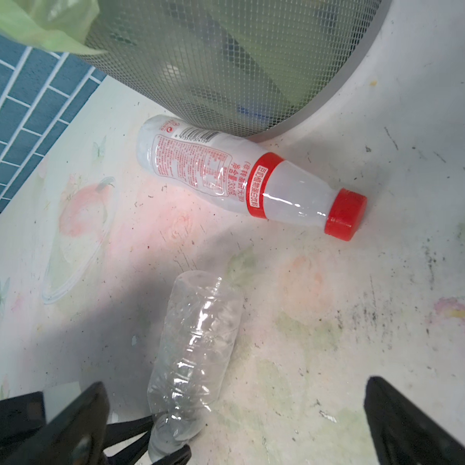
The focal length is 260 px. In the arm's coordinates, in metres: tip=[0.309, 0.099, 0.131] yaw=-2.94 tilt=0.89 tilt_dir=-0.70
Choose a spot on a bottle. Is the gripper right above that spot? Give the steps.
Bottle: at (205, 302)
Spot straight below the gripper: (332, 344)
Offset right in the picture ≈ -0.088 m
Offset up in the picture ≈ 0.027 m
Picture right, in the arm's axes = (cos(yaw), sin(yaw)) = (cos(-2.94), sin(-2.94)) = (-0.980, -0.200)
Picture up, in the arm's axes = (-sin(yaw), cos(yaw)) = (0.200, -0.980)
Move = offset right × picture right + offset up × picture up = -0.088 × (-0.980, -0.200) + 0.027 × (0.200, -0.980) = (0.092, -0.009) m
New position = tip + move = (0.309, 0.099) + (0.092, -0.009) = (0.401, 0.090) m
Distance to move = √(0.092² + (-0.009)²) = 0.092 m
Lined up (within 0.02 m)? 0.092 ≥ 0.02, so no
